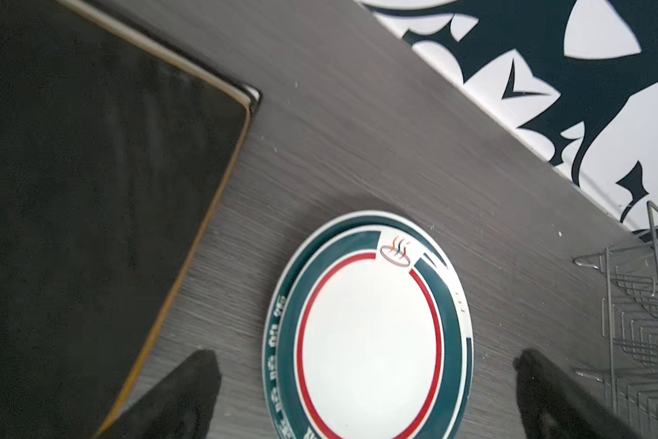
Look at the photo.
### Lateral offset, tool tip to the teal-banded plate seen at (368, 328), in mm? Answer in JSON. Positive means right.
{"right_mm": 7}

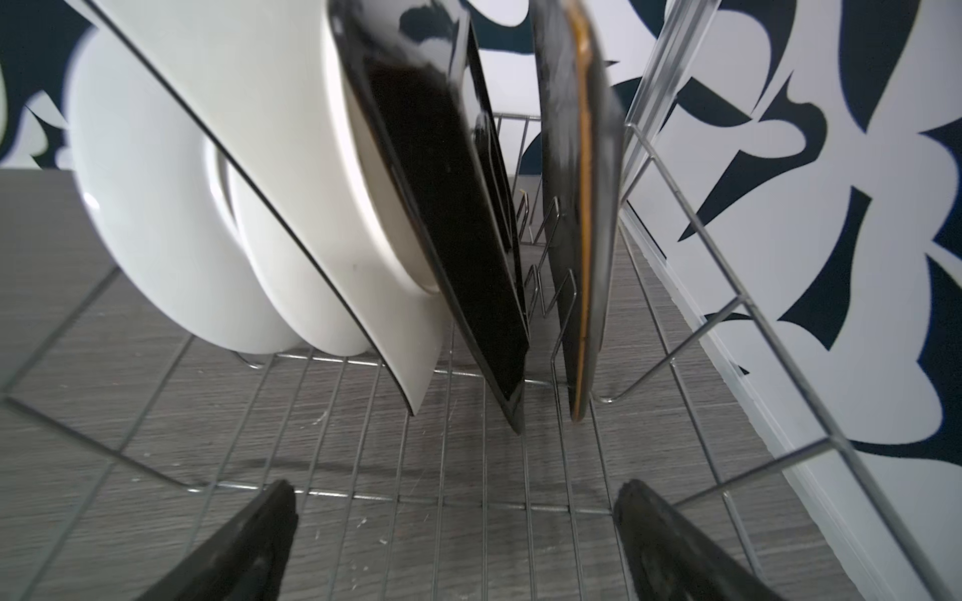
### Lateral offset, tool tip to the dark plate seen at (582, 117), in mm? Answer in JSON. Count right as positive.
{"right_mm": 35}

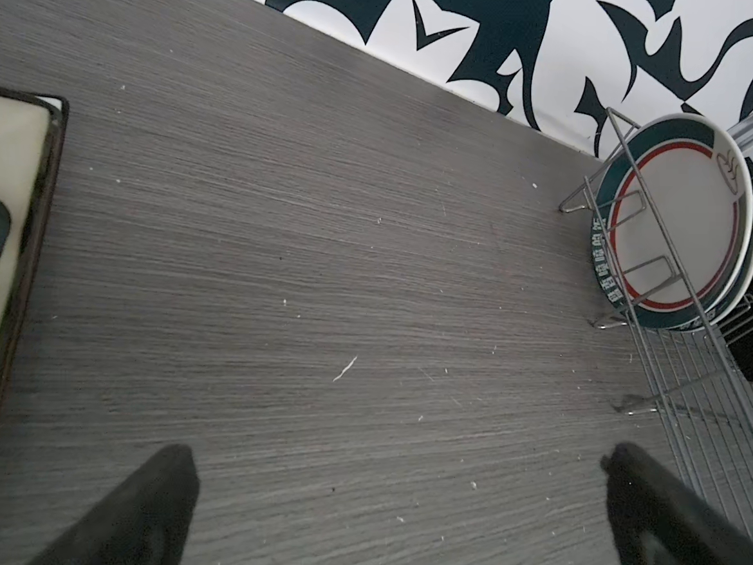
### Lateral offset, tool tip to the large white plate seen at (686, 154), in mm? Answer in JSON. Positive means right.
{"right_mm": 289}

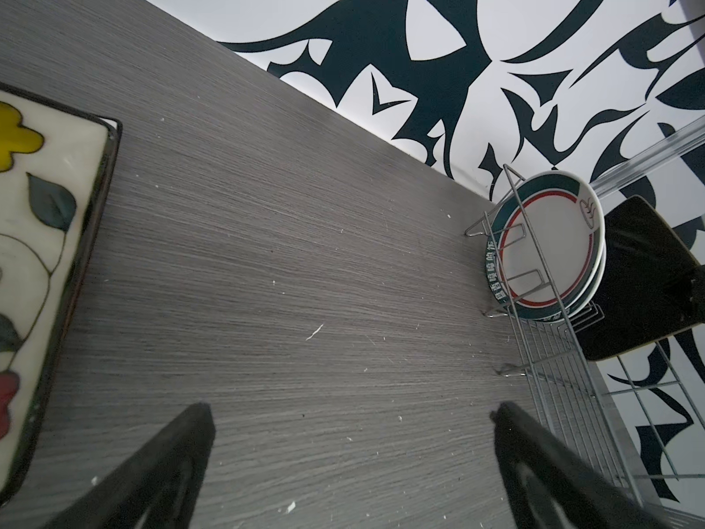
### Lateral offset, tool tip to the cream floral square plate seen at (14, 157), in mm? Answer in JSON. Use signs: + is right.
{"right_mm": -201}

